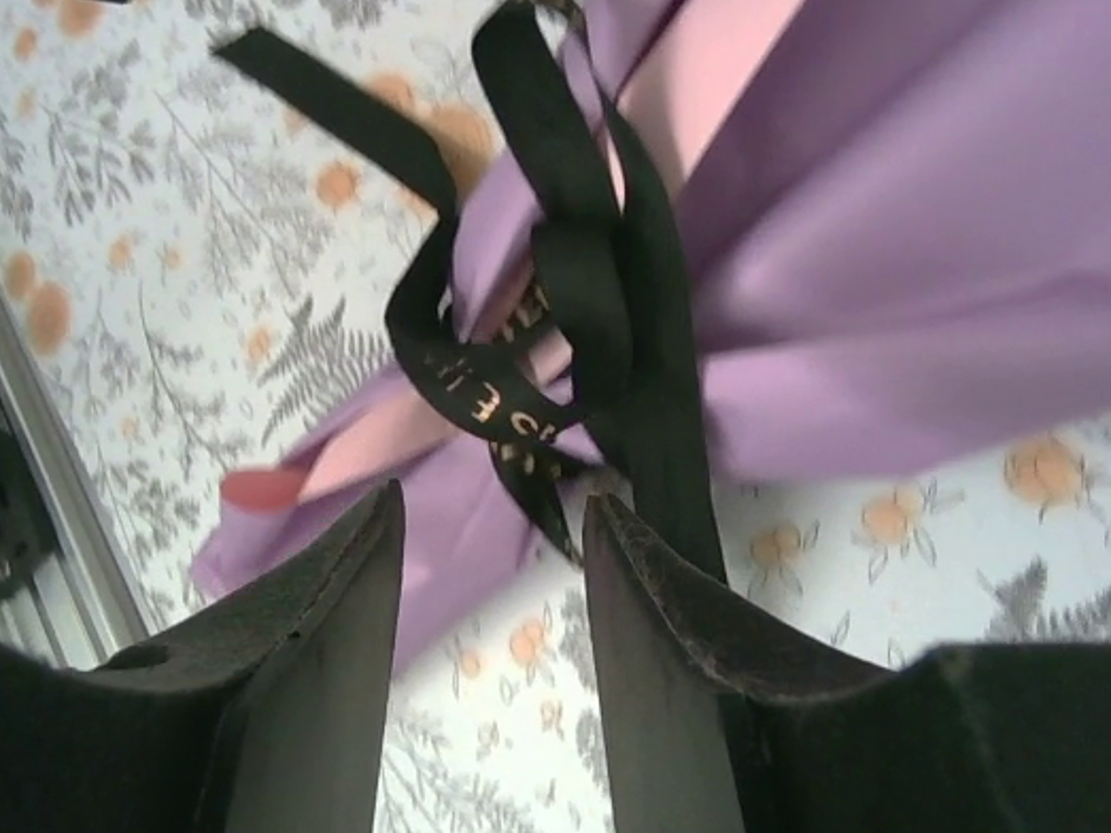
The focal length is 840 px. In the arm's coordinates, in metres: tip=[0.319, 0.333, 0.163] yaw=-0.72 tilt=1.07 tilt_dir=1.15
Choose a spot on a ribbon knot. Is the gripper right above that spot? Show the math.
Ribbon knot: pixel (600, 330)
Going straight down, the gripper lands at: (665, 508)
Error right in the image ≈ -0.011 m
Error up in the image ≈ 0.049 m
Image right, in the arm's axes = (cos(yaw), sin(yaw)) = (cos(-0.72), sin(-0.72)) = (0.752, -0.659)
Image up, in the arm's axes = (-sin(yaw), cos(yaw)) = (0.659, 0.752)
Move = error right · image right + error up · image up = -0.011 · (0.752, -0.659) + 0.049 · (0.659, 0.752) = (0.024, 0.044) m
New position = tip + move = (0.319, 0.333) + (0.024, 0.044) = (0.343, 0.377) m
Length of the move = √(0.024² + 0.044²) = 0.050 m
Lined up (within 0.02 m)? 0.050 ≥ 0.02, so no
